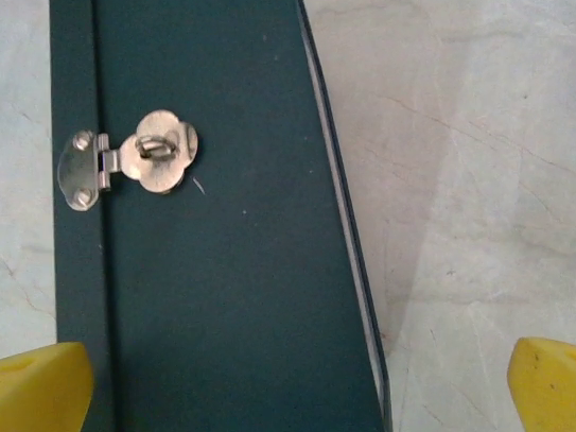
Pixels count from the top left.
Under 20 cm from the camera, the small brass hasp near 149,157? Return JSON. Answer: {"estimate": true}
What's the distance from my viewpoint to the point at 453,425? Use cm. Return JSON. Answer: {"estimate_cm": 19.2}
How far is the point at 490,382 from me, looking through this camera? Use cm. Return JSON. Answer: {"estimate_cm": 19.2}
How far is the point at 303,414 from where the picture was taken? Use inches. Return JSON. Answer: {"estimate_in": 3.7}
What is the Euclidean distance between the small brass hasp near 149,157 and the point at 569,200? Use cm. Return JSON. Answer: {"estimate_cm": 19.4}
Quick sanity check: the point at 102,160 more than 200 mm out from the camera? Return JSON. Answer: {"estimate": false}
